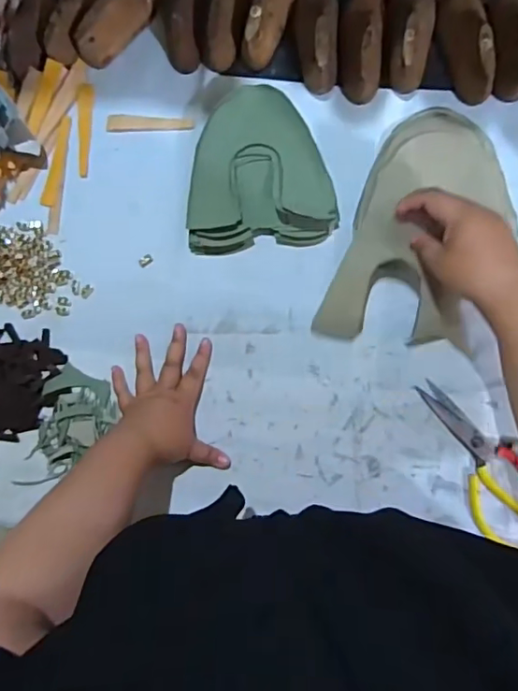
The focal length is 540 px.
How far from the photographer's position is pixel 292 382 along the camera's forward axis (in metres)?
0.64

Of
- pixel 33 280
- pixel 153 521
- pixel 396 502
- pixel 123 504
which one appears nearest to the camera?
pixel 153 521

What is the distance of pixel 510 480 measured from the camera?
603 millimetres

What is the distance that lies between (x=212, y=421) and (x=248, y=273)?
0.596 ft

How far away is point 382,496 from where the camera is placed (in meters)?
0.61

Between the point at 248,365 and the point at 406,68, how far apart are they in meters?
0.38

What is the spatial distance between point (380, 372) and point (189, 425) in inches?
8.96

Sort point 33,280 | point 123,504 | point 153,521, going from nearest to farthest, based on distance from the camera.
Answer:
point 153,521
point 123,504
point 33,280

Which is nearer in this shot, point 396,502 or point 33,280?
point 396,502

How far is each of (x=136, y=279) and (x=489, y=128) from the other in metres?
0.45

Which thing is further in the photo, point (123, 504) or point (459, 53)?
point (459, 53)

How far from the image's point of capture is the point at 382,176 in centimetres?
63.4

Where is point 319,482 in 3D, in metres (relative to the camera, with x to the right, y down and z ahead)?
(0.069, 0.157, 0.623)

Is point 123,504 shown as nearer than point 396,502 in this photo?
Yes

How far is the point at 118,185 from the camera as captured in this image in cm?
67.8

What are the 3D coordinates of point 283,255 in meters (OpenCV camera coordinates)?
(0.029, -0.106, 0.649)

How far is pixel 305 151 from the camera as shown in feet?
2.07

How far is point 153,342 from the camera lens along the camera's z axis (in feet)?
2.14

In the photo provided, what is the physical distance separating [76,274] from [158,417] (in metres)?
0.22

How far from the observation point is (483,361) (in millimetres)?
617

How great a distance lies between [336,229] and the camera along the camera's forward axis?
25.30 inches

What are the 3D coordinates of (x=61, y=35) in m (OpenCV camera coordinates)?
(-0.242, -0.379, 0.661)

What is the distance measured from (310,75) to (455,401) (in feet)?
1.35
